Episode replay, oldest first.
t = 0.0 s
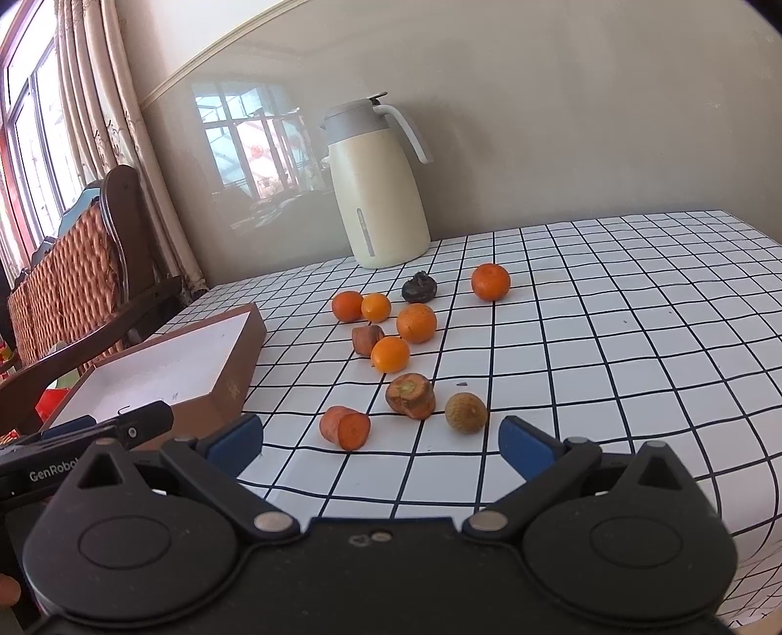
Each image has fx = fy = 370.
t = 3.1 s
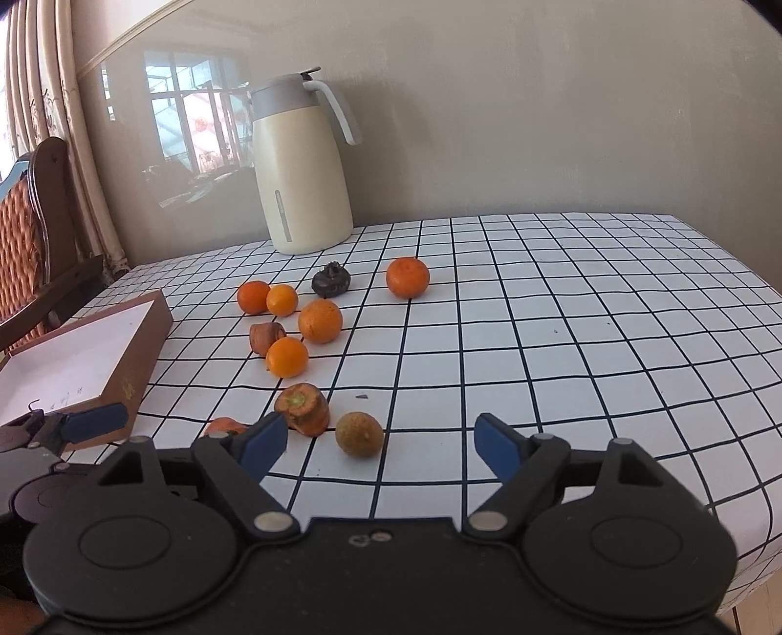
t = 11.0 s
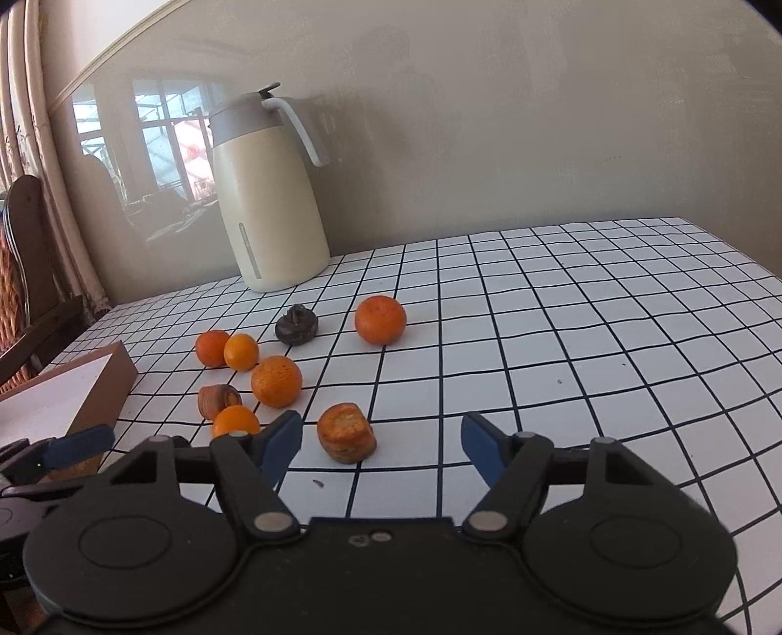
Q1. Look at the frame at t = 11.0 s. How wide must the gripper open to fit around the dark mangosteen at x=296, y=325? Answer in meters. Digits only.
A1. 0.042

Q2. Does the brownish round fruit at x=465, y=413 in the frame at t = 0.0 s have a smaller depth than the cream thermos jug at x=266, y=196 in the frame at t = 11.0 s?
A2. yes

